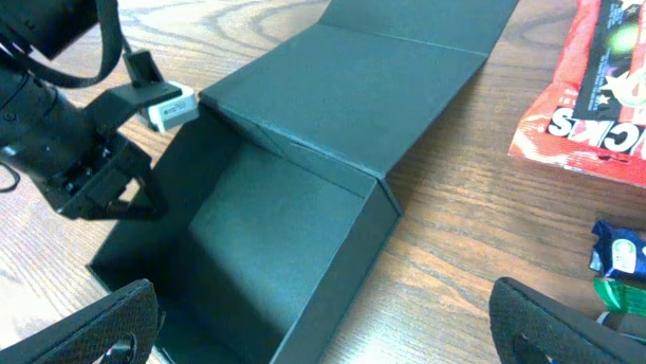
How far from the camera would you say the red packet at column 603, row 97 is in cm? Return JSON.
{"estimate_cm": 23.4}
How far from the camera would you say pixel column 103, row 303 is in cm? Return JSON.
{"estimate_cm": 7.6}
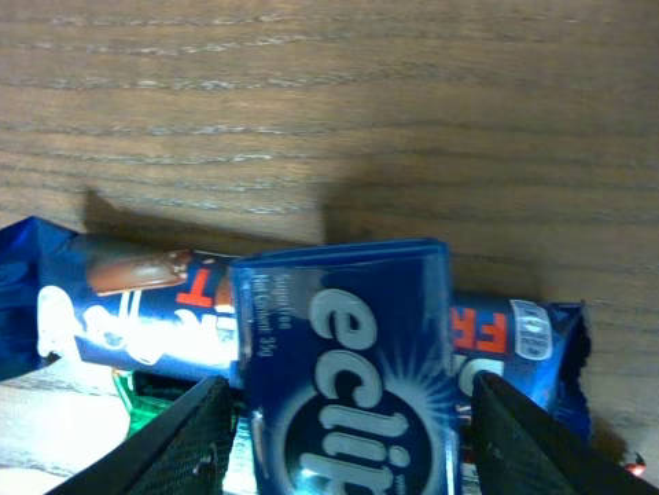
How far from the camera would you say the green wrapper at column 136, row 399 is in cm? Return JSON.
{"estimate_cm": 11.1}
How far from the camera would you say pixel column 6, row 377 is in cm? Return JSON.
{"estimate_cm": 10.7}
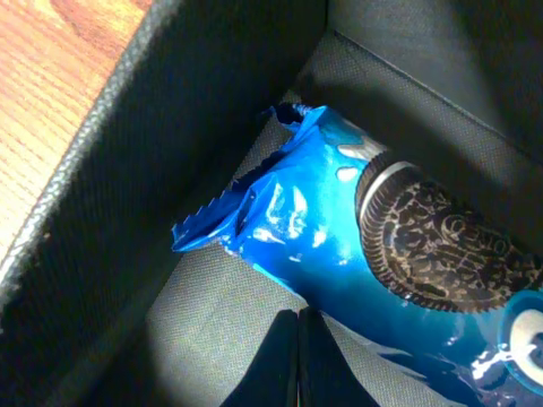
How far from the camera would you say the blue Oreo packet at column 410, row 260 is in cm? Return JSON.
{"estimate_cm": 7.7}
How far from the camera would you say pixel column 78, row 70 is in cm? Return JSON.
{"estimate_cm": 12.8}
